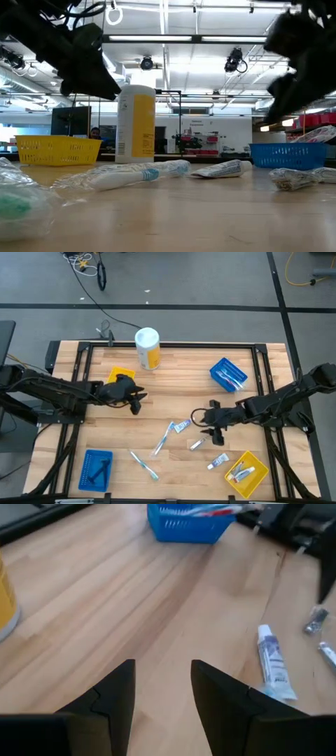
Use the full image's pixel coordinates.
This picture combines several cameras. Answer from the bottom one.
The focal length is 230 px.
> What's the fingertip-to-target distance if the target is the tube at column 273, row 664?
~0.228 m
